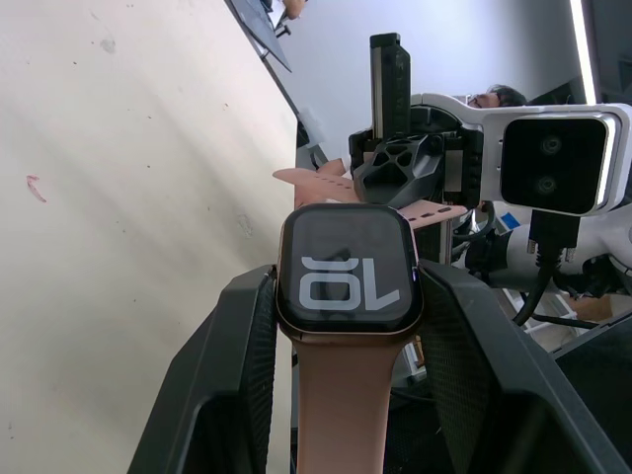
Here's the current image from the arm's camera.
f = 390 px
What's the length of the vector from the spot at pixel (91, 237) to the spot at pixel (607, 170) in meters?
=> 0.199 meters
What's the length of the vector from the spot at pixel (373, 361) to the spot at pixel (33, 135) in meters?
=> 0.153 meters
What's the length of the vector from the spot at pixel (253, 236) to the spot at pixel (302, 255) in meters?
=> 0.179 meters
